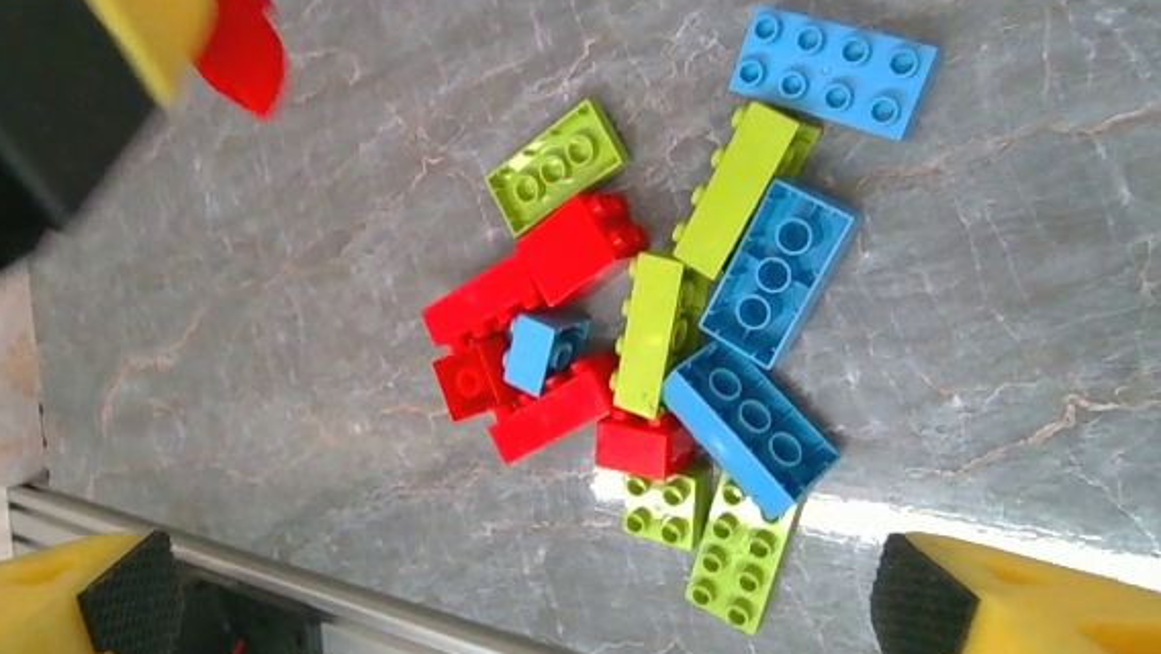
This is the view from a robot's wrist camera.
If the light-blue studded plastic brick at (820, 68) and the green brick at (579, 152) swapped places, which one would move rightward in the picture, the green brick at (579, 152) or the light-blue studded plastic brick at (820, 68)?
The green brick
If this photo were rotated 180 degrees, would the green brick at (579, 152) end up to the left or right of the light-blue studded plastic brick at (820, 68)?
Right
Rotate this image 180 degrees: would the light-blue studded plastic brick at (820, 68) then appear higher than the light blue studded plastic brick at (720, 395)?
No
